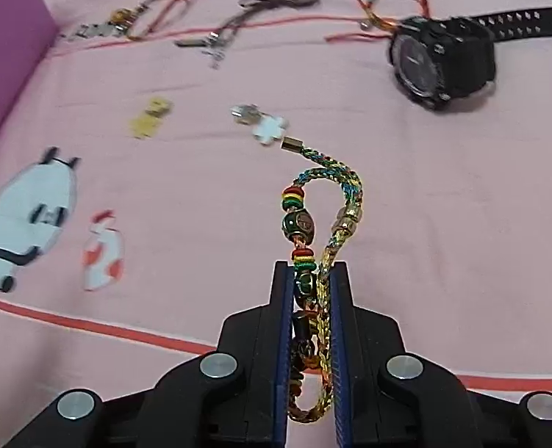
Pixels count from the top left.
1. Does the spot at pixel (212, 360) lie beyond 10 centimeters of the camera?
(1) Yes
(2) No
2
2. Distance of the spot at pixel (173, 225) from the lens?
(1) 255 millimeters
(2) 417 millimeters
1
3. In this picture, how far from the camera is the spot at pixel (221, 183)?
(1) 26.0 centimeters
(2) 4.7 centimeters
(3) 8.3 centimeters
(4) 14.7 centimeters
1
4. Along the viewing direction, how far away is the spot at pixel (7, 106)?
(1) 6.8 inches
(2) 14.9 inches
2
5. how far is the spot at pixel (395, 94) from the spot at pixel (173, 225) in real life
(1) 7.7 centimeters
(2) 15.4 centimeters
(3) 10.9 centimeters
2
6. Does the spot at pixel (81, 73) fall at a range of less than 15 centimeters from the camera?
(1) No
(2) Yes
1
